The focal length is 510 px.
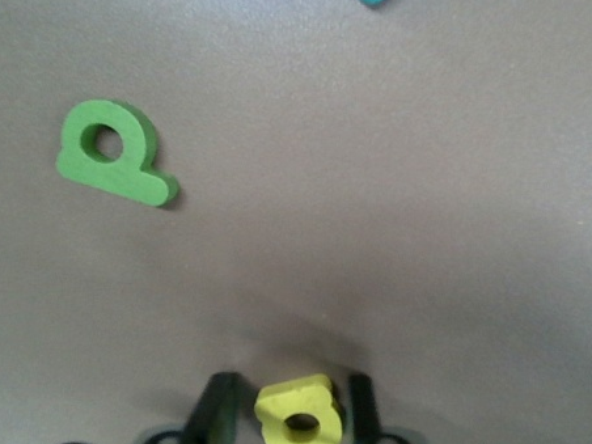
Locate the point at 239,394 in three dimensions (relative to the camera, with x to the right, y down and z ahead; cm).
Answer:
(-1.8, 5.4, 15.9)

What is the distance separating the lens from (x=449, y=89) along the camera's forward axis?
13.5 centimetres

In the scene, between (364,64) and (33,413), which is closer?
(364,64)

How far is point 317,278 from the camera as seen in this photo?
0.490 feet

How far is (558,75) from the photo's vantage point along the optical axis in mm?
132

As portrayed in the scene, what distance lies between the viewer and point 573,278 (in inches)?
5.58

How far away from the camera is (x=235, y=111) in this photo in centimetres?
14.3

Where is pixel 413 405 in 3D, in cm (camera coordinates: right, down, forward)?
(3.6, 5.7, 15.4)

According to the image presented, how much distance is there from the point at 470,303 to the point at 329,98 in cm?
7.2

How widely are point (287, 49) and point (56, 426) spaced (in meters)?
0.139

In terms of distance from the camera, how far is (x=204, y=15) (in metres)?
0.138

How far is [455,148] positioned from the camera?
13.8 cm

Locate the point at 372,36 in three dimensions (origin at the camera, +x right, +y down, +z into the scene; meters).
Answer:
(0.021, -0.050, 0.135)

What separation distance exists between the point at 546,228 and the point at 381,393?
0.069 m

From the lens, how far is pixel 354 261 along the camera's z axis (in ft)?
0.483

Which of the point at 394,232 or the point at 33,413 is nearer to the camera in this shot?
the point at 394,232

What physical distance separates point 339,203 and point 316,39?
0.045 metres

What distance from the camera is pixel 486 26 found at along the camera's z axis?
0.131 meters

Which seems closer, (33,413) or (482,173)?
(482,173)

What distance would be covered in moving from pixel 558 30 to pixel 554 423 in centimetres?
11.5

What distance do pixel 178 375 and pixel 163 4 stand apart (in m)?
0.109
